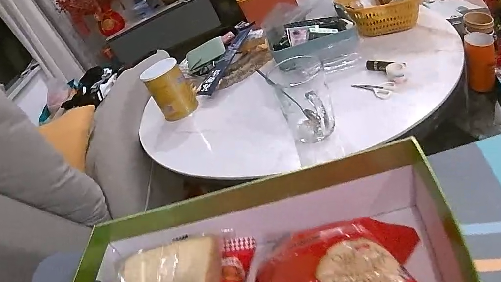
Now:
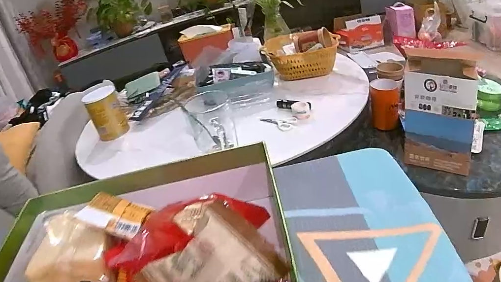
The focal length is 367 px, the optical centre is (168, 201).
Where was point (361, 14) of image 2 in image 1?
out of view
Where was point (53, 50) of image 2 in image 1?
[98, 25]
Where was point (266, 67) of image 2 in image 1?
[348, 23]
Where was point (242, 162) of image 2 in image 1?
[382, 166]
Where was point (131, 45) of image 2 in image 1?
[180, 10]
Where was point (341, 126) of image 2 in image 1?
[446, 92]
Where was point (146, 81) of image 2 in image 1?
[209, 48]
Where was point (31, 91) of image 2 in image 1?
[81, 70]
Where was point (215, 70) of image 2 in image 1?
[289, 30]
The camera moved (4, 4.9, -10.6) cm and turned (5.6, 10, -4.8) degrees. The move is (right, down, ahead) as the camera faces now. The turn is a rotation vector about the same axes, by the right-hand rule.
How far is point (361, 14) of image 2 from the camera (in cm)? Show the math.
In image 1: out of view, so can't triangulate
Depth by eye ≈ 195.3 cm
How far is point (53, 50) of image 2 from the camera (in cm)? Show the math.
In image 1: (98, 25)
Lens distortion: too large to triangulate
Depth by eye ≈ 222.9 cm
